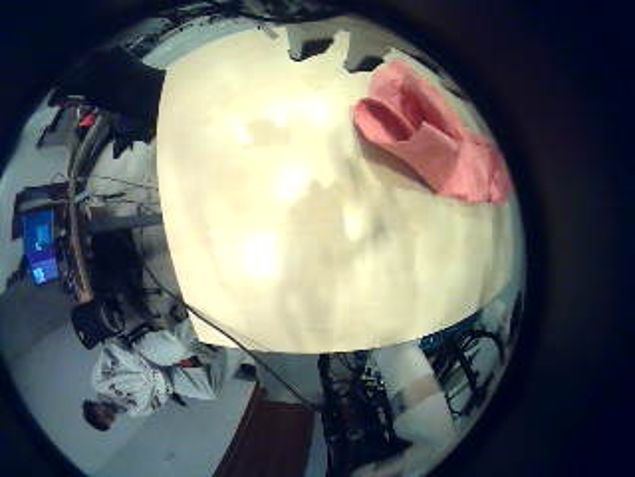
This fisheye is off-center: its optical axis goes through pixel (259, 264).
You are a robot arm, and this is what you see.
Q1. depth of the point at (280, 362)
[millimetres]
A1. About 464 mm.

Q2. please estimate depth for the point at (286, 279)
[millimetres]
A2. About 206 mm.

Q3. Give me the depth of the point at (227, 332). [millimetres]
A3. About 268 mm.

